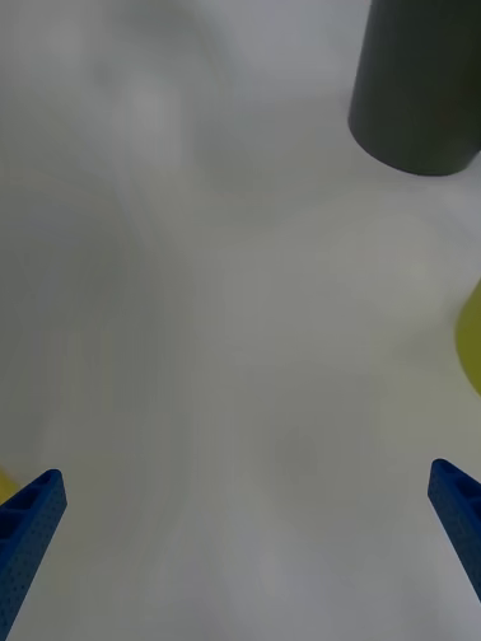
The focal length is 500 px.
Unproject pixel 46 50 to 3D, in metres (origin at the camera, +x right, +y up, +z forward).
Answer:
(-0.231, 0.322, 0.603)

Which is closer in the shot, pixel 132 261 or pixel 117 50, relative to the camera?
pixel 132 261

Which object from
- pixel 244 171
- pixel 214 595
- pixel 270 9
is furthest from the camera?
pixel 270 9

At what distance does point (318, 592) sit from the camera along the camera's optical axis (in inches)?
12.33

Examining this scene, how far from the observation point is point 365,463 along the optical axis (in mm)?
363

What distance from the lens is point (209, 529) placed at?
328 millimetres

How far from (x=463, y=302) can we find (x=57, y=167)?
1.341ft

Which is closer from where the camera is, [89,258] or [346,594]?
[346,594]

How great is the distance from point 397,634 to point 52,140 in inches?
20.62

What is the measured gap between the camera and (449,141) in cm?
50.6

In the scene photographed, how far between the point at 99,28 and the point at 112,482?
1.891ft

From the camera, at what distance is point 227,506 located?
1.106ft

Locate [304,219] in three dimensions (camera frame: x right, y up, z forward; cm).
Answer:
(6.3, 9.9, 49.3)

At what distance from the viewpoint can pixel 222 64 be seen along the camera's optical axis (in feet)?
2.050

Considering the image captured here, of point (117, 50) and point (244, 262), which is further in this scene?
point (117, 50)

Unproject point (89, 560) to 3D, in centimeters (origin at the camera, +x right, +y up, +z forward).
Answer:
(-9.4, -15.0, 30.9)

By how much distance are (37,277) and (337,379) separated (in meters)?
0.262

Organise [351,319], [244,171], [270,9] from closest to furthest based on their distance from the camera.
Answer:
[351,319]
[244,171]
[270,9]

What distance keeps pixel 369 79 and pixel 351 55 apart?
0.181 m

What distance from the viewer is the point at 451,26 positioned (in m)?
0.414

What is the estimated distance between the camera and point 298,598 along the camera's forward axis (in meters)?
0.310

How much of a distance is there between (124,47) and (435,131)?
0.391 m

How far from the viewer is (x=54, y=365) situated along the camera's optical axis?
37.9cm
